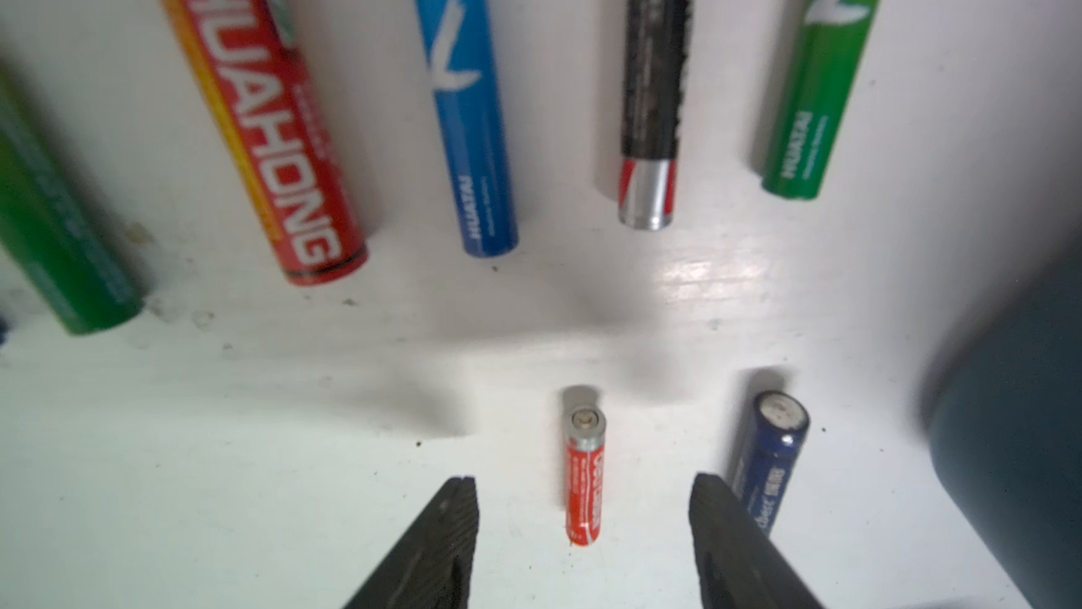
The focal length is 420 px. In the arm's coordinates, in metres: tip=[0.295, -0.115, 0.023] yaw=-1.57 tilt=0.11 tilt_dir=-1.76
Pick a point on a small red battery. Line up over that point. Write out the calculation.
Small red battery: pixel (584, 458)
Going straight down, the gripper lands at: (586, 459)
Gap right in the picture ≈ -0.001 m
Gap up in the picture ≈ 0.000 m
Picture right, in the arm's axes = (cos(yaw), sin(yaw)) = (cos(-1.57), sin(-1.57)) = (0.001, -1.000)
Picture up, in the arm's axes = (-sin(yaw), cos(yaw)) = (1.000, 0.001)
Move = gap right × picture right + gap up × picture up = -0.001 × (0.001, -1.000) + 0.000 × (1.000, 0.001) = (0.000, 0.001) m
Goal = tip + move = (0.295, -0.115) + (0.000, 0.001) = (0.295, -0.114) m
Length of the move = √(0.000² + 0.001²) = 0.001 m
Lined up before the move (within 0.02 m)? 0.001 < 0.02, so yes
